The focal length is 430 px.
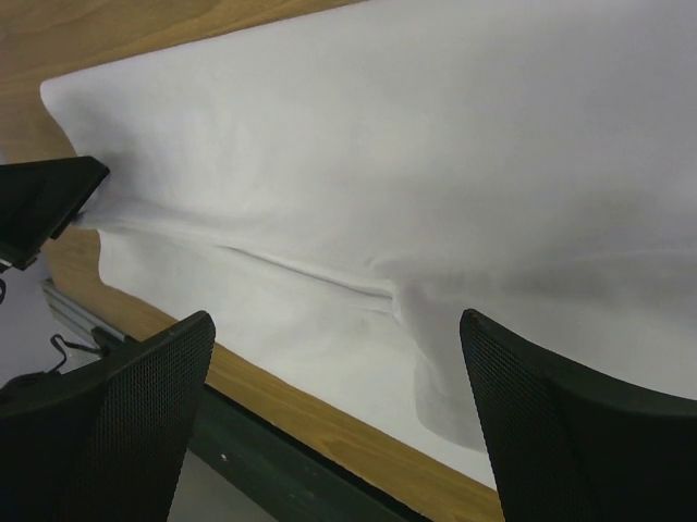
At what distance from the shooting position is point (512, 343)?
10.8 cm

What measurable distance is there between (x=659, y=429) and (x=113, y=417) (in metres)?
0.094

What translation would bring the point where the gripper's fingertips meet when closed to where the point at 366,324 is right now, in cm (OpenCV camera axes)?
(1.5, 1.5, 9.4)

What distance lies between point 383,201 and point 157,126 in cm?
19.7

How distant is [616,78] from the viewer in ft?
0.433

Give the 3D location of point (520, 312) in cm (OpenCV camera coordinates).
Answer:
(7.2, 2.1, 18.2)

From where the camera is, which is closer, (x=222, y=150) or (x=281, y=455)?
(x=222, y=150)

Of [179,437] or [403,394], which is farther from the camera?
[403,394]

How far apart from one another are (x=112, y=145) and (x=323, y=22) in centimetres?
25.4

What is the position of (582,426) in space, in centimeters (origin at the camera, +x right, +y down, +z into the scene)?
(3.8, 2.7, 7.0)

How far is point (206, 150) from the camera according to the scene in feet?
0.909

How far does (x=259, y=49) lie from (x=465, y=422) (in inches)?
8.70

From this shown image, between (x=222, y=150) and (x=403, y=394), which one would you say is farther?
(x=222, y=150)

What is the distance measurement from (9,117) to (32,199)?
0.320m

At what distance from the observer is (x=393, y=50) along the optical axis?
173mm

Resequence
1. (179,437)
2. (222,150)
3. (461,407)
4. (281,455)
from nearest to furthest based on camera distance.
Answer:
(179,437), (461,407), (222,150), (281,455)

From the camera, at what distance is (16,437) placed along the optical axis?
6.2 cm

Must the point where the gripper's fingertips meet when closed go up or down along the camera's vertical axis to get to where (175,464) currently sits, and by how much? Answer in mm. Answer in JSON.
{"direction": "down", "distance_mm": 36}

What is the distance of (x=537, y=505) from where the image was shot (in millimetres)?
88

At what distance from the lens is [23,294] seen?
684 mm

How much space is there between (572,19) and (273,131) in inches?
5.89

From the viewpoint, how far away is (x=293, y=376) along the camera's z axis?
0.312 meters

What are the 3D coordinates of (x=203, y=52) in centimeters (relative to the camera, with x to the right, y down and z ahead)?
(-8.6, -12.2, 24.4)

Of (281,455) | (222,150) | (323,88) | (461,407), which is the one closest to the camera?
(323,88)

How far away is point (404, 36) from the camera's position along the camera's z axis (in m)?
0.168

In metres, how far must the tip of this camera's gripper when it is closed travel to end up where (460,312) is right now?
0.078

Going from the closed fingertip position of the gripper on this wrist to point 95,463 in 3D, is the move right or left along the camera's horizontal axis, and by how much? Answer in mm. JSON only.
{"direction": "left", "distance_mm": 43}
